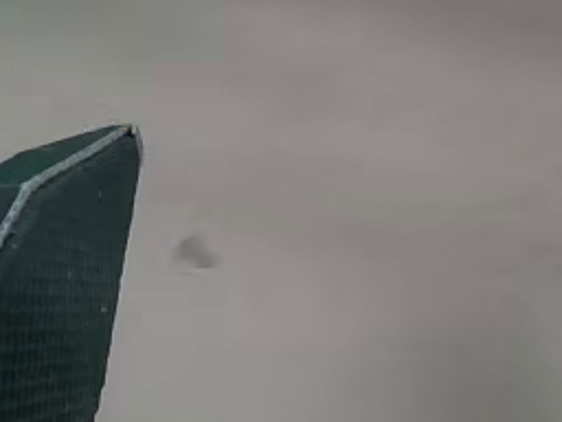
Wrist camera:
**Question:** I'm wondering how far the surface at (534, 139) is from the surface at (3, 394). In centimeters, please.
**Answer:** Approximately 13.1 centimeters.

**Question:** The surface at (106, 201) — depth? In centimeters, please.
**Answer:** Approximately 9.2 centimeters.

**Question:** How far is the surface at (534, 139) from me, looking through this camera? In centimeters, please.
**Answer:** Approximately 17.5 centimeters.

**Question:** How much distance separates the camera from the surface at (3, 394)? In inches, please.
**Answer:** Approximately 2.7 inches.

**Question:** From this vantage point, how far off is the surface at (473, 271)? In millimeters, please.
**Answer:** Approximately 153 millimeters.

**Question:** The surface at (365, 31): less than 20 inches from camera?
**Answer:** Yes.

